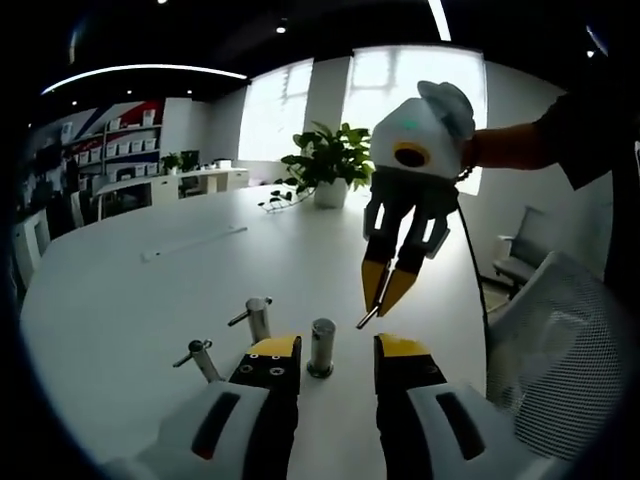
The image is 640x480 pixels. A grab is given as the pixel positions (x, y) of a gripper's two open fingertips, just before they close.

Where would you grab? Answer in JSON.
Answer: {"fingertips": [[303, 338], [341, 357]]}

